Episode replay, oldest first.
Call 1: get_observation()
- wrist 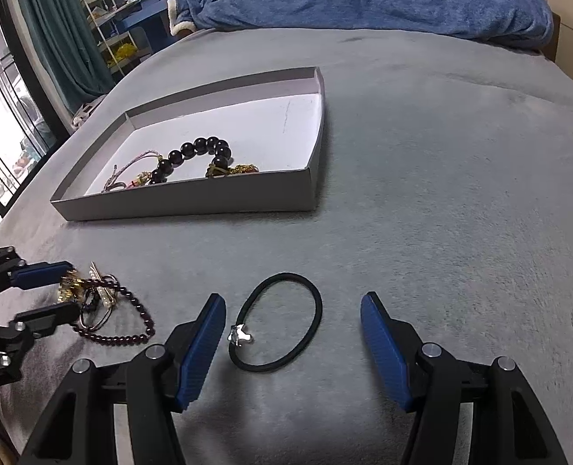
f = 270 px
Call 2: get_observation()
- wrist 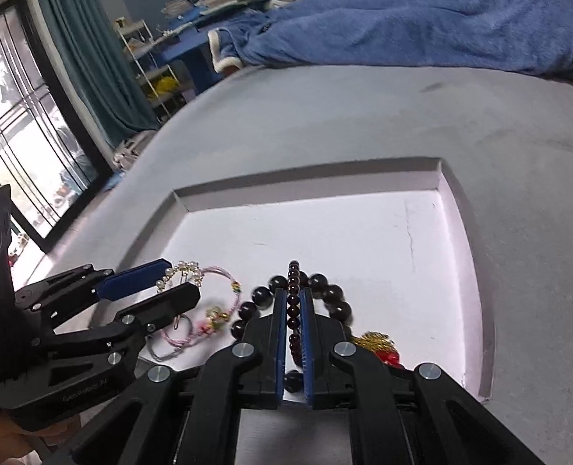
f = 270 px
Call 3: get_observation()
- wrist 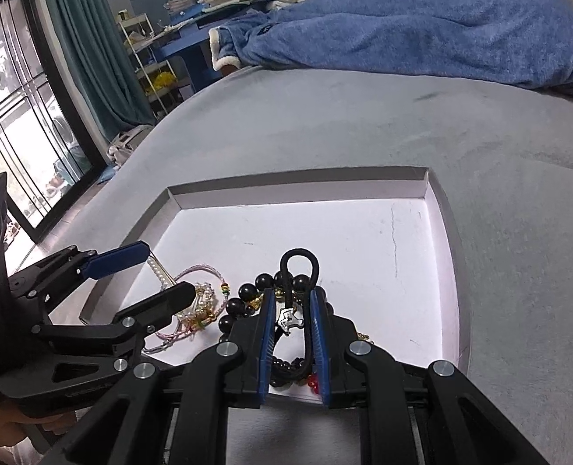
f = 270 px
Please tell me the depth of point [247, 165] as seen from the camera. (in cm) 36.7
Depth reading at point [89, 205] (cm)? 43.1
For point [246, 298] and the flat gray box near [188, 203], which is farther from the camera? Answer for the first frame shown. flat gray box near [188, 203]
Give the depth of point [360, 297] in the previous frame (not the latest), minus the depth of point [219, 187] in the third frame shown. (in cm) -11.1
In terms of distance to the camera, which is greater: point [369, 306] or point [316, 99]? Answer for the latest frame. point [316, 99]
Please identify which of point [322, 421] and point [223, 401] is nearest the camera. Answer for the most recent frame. point [223, 401]
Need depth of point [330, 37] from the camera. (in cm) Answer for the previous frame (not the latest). 68.7
